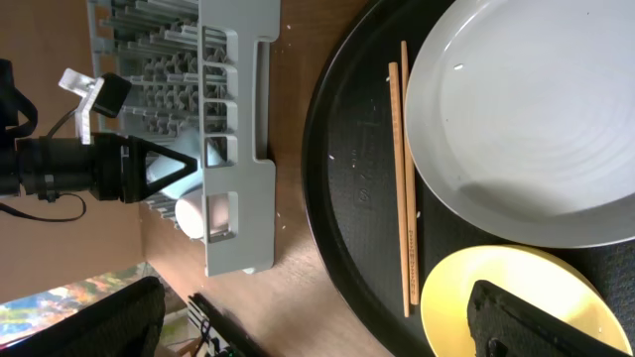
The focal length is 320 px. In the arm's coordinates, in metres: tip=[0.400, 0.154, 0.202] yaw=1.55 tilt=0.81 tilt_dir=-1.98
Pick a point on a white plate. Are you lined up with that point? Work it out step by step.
White plate: at (521, 102)
Going straight down, the gripper lands at: (506, 196)
Error right in the picture ≈ 0.004 m
Error up in the picture ≈ 0.068 m
Picture right, in the arm's axes = (cos(yaw), sin(yaw)) = (cos(1.55), sin(1.55)) = (0.021, 1.000)
Picture up, in the arm's axes = (-sin(yaw), cos(yaw)) = (-1.000, 0.021)
Move = error right × picture right + error up × picture up = 0.004 × (0.021, 1.000) + 0.068 × (-1.000, 0.021) = (-0.068, 0.005) m
Target = tip + move = (0.400, 0.154) + (-0.068, 0.005) = (0.332, 0.159) m
Distance to move = √((-0.068)² + 0.005²) = 0.068 m
Lined up (within 0.02 m)? 0.068 ≥ 0.02, so no
